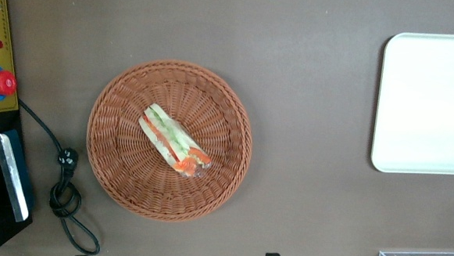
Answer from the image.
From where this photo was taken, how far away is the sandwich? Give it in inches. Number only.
21.1

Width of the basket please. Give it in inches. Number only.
11.6

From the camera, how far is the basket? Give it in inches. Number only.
22.7

